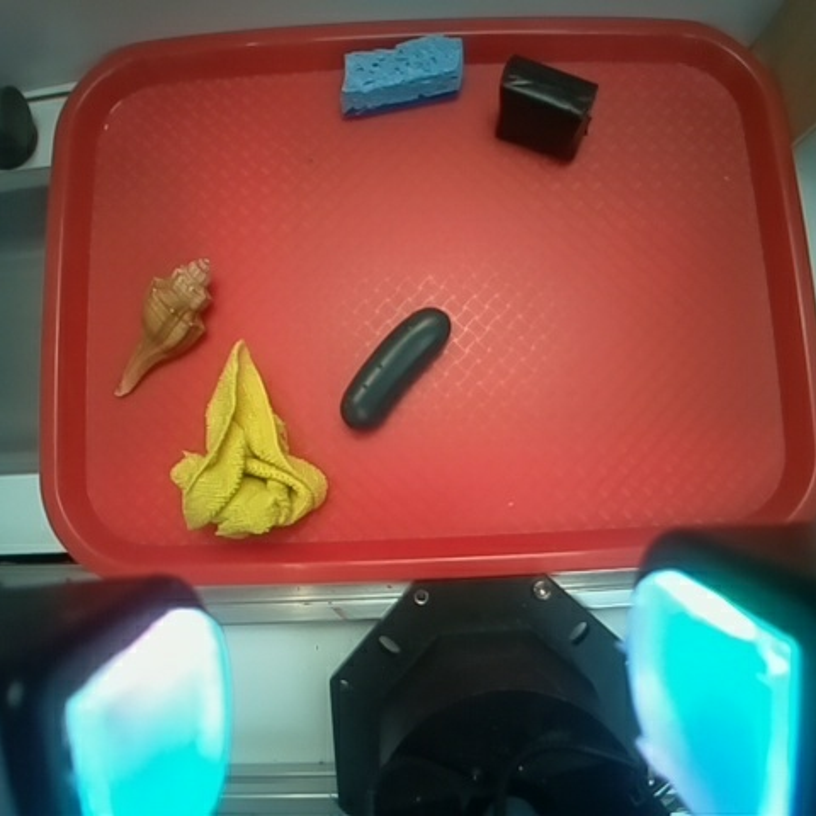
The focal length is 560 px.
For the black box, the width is 4.5 cm.
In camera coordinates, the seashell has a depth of 28.0 cm.
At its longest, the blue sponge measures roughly 6.5 cm.
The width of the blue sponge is 3.1 cm.
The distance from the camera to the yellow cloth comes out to 26.4 cm.
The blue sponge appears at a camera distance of 28.8 cm.
